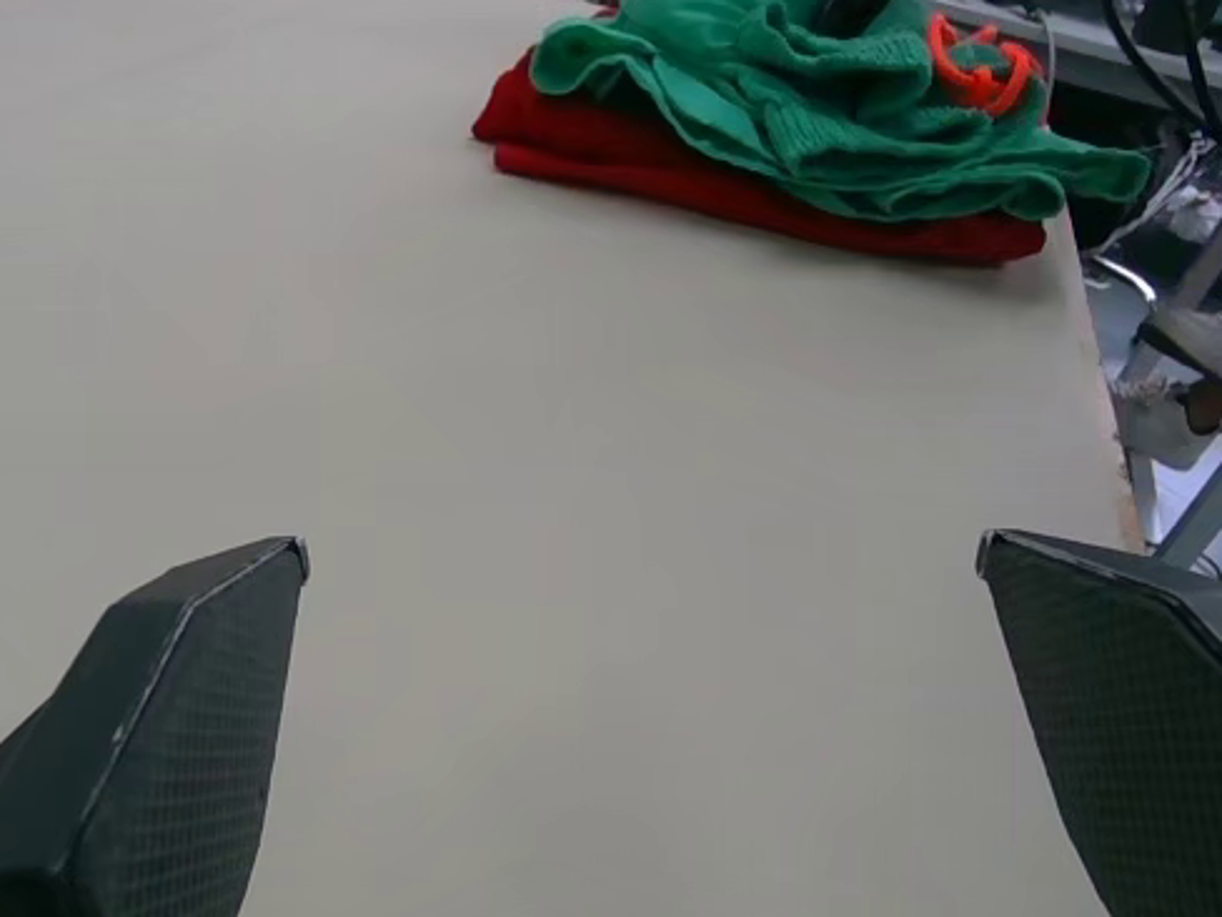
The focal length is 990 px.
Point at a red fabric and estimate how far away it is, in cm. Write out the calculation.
Location: (572, 141)
Endpoints: (487, 103), (965, 262)
Span in pixels = √((965 − 487)² + (262 − 103)²) = 504 px
Physical span ≈ 20.6 cm
Distance = focal length × physical span ÷ span in pixels = 990 × 20.6 ÷ 504 = 40.5 cm
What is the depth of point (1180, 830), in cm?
7.0
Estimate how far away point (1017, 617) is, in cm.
9.5
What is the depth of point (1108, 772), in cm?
7.9
